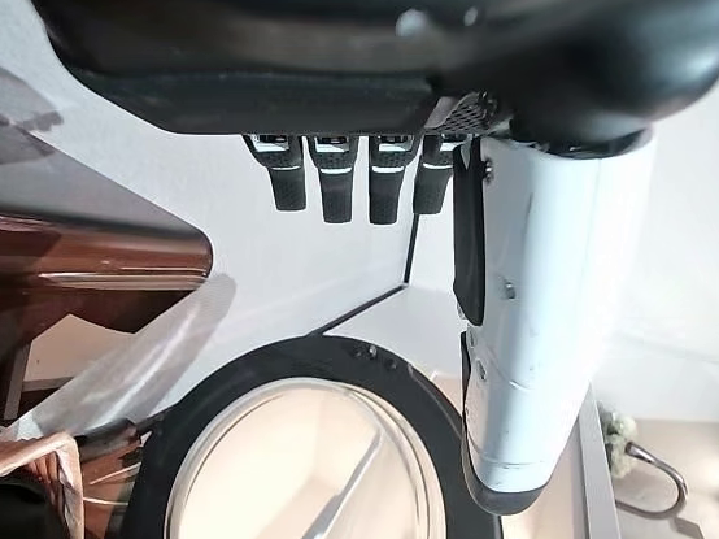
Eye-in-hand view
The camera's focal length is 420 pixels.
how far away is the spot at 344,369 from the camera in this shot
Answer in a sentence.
The camera is separated from the spot at 344,369 by 56.1 cm.
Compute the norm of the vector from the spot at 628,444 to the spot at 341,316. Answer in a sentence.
Between the spot at 628,444 and the spot at 341,316, the distance is 93.5 cm.
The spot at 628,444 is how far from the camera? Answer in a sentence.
The estimated depth of the spot at 628,444 from the camera is 124.5 cm.
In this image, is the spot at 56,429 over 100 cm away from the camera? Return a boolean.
False
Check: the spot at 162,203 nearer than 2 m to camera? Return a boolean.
True
